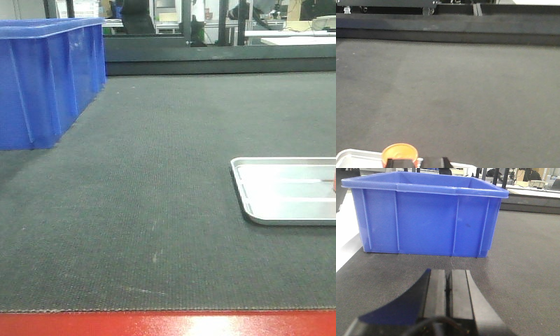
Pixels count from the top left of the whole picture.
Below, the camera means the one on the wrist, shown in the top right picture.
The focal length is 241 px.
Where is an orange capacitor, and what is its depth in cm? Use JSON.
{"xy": [399, 151], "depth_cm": 31.1}
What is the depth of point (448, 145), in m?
0.439
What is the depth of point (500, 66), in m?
0.730
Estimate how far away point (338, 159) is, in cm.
40.6
